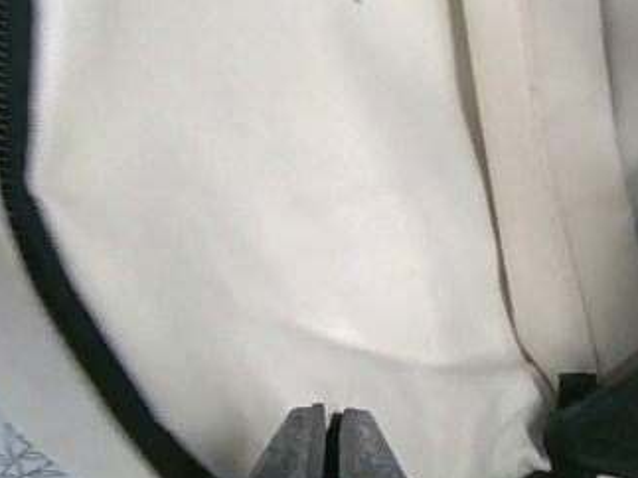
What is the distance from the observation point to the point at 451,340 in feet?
0.777

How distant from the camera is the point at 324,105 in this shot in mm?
232

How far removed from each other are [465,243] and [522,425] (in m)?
0.055

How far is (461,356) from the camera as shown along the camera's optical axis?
0.238 meters

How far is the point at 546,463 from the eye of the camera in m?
0.240

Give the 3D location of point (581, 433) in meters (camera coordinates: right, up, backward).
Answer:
(0.071, -0.052, -0.221)

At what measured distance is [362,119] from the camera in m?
0.238

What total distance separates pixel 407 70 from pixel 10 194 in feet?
0.417

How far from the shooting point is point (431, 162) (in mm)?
248

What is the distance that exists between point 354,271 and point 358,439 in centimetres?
10.7

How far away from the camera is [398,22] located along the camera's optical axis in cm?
24.9

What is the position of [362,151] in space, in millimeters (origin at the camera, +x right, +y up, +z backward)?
(12, 23, -236)

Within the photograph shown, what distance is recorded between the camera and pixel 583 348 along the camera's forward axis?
9.70 inches

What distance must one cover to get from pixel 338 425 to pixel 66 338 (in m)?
0.061

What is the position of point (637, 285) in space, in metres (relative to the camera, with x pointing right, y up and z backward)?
(0.096, -0.014, -0.251)

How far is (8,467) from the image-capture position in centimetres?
22.5

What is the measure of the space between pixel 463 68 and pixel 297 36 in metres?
0.056

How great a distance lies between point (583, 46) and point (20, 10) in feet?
0.539
